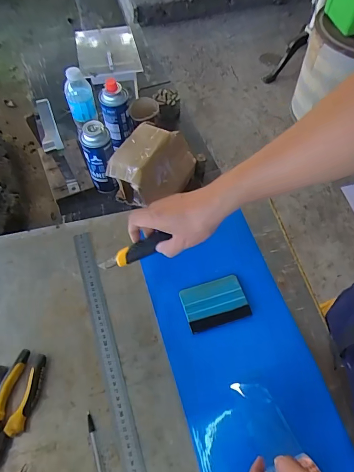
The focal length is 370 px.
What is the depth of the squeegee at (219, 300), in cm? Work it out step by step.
Opposite edges: (184, 312), (244, 292)
Physical size ~ 9.9 cm
Apparent size = sqrt((244 - 184)**2 + (312 - 292)**2) = 63 px
Distance from the camera = focal length * physical size / apparent size = 370 * 9.9 / 63 = 58.1 cm
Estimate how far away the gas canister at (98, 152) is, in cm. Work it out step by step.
Opposite edges: (90, 120), (108, 193)
Physical size ~ 16.8 cm
Apparent size = sqrt((108 - 90)**2 + (193 - 120)**2) = 75 px
Distance from the camera = focal length * physical size / apparent size = 370 * 16.8 / 75 = 82.9 cm
